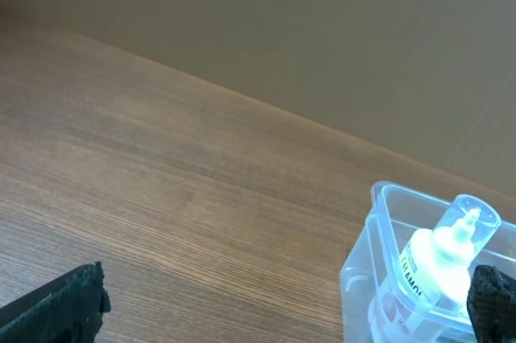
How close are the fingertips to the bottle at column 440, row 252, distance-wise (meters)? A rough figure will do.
Something like 0.18 m.
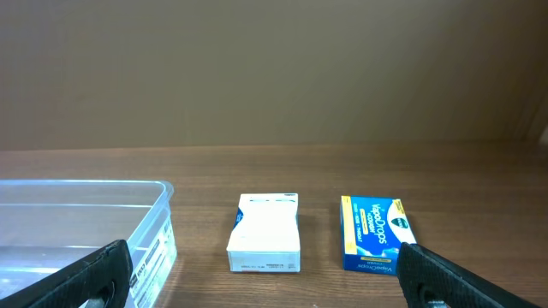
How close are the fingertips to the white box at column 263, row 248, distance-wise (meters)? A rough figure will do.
Something like 0.21 m.
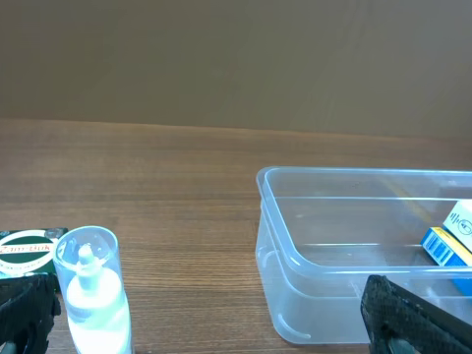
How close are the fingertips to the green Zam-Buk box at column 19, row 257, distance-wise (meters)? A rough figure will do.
Something like 0.25 m.
